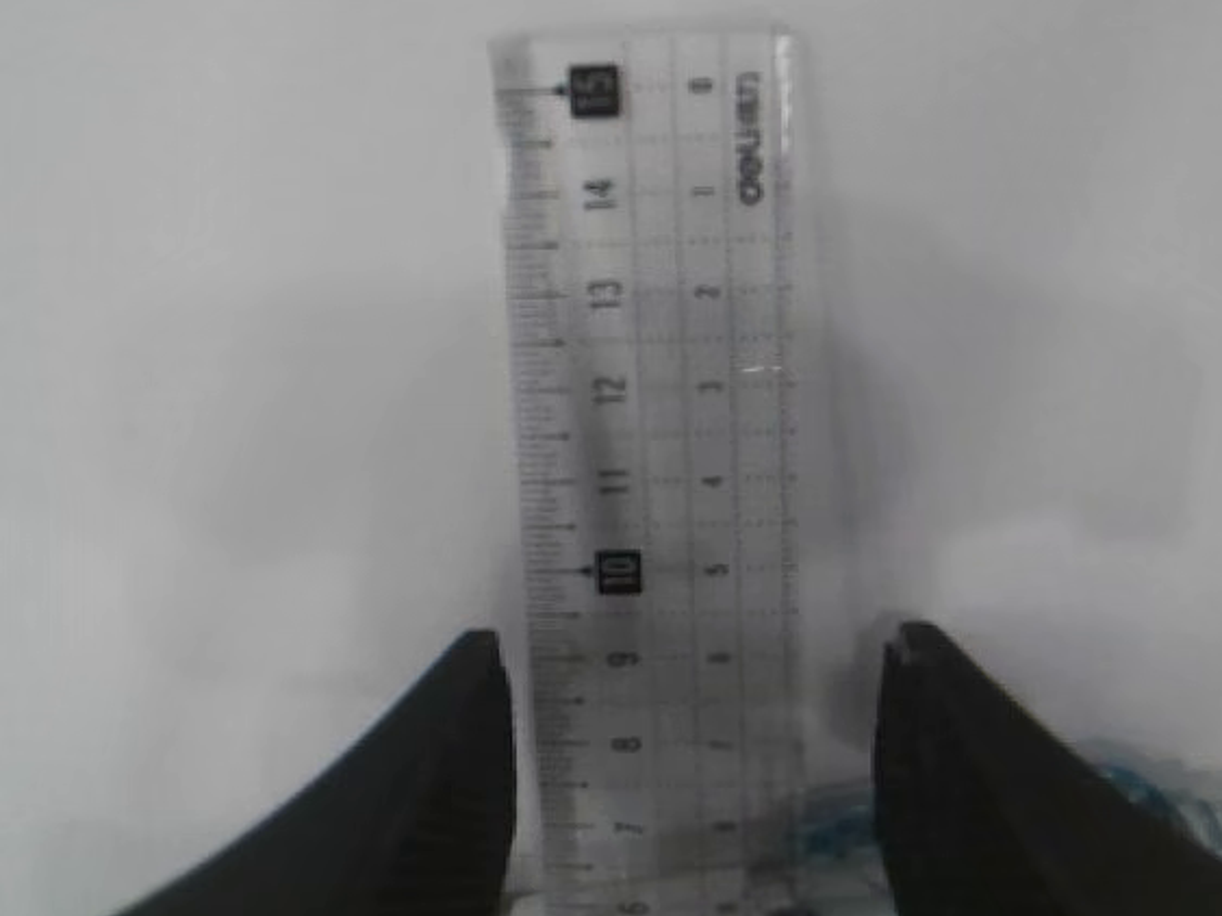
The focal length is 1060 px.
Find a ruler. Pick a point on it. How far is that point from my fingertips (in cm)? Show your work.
Where the fingertips would meet: at (688, 657), depth ≈ 12.1 cm
Ruler: at (647, 202), depth ≈ 11.1 cm
Ahead = object depth − fingertip depth = 11.1 − 12.1 = -1.0 cm
Right of the fingertips ≈ -0.4 cm
Down from the fingertips ≈ -4.9 cm
Total distance = √(ahead² + right² + down²) = √((-1.0)² + (-0.4)² + (-4.9)²) = 5.0 cm
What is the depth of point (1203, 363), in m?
0.113
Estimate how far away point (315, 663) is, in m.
0.128
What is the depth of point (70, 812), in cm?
13.6
